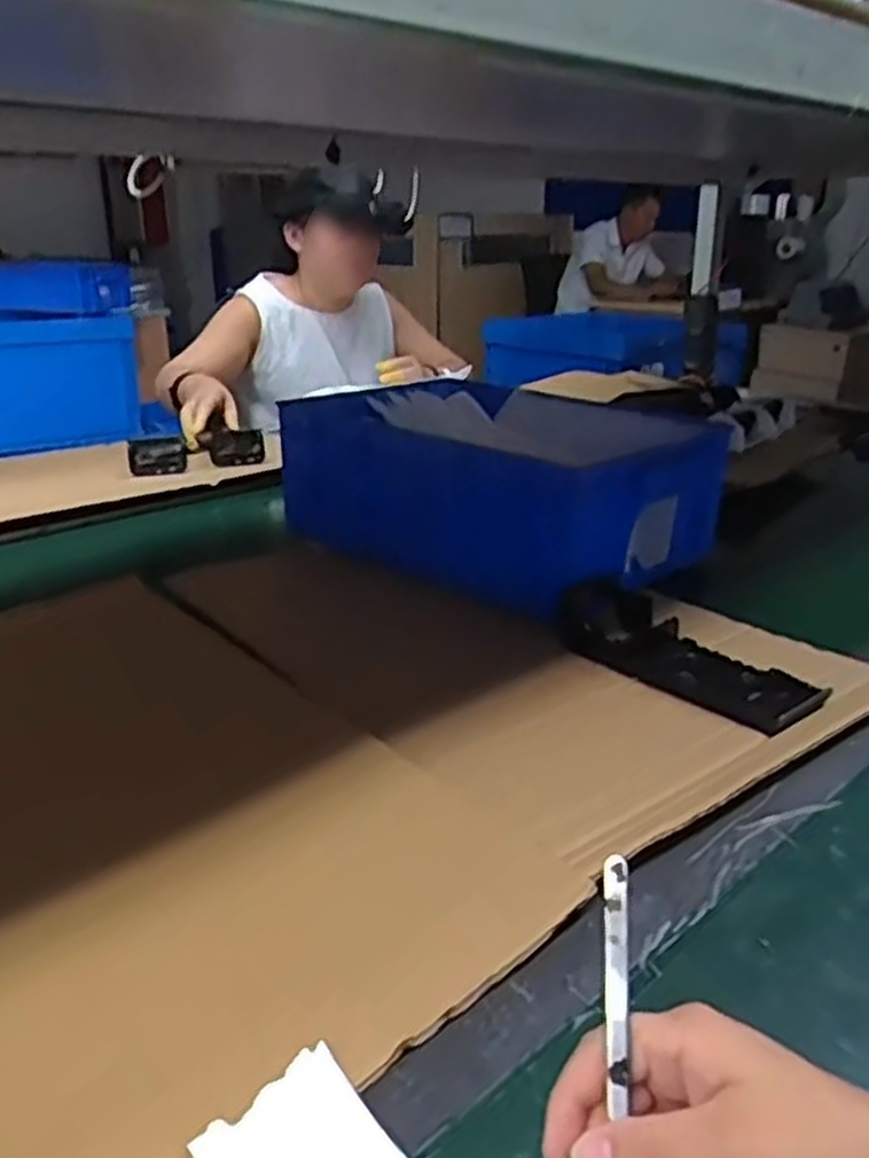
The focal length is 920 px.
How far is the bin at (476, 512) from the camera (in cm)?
96.8
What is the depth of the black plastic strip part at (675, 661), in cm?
72.3
